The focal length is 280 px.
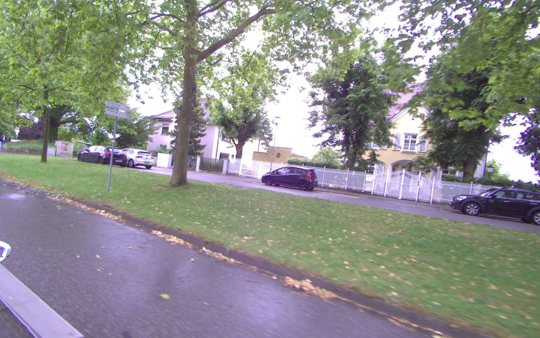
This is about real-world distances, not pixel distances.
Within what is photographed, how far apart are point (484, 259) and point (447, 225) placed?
3275 mm

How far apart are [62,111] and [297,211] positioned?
3516cm

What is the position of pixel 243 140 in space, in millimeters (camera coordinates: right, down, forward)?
(-2845, -3449, 28040)

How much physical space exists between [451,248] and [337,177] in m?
16.7

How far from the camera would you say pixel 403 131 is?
1139 inches

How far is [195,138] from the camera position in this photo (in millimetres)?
35134

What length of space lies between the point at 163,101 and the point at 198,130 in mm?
16296

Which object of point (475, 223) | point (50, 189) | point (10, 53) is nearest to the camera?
point (10, 53)

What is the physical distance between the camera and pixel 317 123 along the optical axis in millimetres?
23828

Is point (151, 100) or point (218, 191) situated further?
point (151, 100)

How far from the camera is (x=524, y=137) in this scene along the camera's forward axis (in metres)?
20.3

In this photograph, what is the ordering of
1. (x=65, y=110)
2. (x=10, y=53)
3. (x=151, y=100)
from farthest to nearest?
(x=65, y=110) > (x=151, y=100) > (x=10, y=53)

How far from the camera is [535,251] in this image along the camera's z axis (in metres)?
6.31

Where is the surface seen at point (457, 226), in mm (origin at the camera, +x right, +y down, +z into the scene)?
(5837, 1494, 8697)

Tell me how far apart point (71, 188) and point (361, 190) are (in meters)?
18.9

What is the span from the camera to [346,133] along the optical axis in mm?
23448

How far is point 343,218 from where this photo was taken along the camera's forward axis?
830 centimetres

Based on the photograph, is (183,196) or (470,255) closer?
(470,255)

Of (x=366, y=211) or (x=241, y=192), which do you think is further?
(x=241, y=192)

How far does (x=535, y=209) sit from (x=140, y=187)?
17641mm

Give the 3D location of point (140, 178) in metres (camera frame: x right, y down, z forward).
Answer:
(-6.14, 0.07, 13.05)

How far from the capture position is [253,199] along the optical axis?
9958 mm

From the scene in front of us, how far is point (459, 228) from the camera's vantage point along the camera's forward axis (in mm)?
8349
